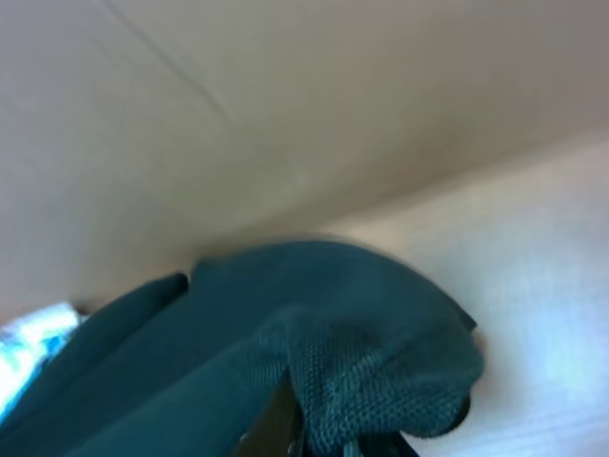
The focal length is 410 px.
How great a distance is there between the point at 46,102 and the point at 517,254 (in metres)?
0.51

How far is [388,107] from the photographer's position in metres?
0.40

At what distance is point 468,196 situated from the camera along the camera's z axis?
52.8cm

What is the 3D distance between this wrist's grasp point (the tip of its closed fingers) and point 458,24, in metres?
0.33

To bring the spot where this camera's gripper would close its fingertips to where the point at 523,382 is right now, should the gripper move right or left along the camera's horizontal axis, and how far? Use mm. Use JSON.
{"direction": "right", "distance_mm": 225}

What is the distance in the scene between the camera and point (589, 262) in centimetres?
42.9

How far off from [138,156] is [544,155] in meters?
0.46

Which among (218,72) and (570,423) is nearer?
(218,72)

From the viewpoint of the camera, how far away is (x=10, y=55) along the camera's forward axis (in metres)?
0.32

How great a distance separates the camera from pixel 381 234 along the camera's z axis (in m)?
0.58

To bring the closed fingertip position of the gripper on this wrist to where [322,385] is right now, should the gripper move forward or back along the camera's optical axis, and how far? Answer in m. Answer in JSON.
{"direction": "back", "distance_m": 0.020}

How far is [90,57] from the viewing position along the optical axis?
33.0 centimetres

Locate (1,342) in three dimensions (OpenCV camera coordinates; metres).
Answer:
(-0.680, 0.256, 0.950)

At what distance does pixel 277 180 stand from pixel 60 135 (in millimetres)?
222

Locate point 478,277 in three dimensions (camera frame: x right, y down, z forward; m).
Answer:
(0.210, 0.059, 0.486)

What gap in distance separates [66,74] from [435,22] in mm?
302

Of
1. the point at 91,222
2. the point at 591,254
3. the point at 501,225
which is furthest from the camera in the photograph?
the point at 91,222

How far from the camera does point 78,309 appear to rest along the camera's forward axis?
810 mm

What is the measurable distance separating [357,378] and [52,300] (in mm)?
836

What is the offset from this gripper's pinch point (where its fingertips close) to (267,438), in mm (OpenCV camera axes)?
(-9, -5, -37)

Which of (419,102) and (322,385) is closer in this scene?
(322,385)

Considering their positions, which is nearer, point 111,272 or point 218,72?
point 218,72

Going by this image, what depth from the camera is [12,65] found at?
332 mm

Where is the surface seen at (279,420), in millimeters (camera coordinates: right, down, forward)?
(-4, 29, 63)

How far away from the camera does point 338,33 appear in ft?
1.07

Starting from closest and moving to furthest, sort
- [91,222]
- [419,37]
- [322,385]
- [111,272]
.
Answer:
[322,385] < [419,37] < [91,222] < [111,272]

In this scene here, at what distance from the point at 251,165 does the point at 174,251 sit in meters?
0.23
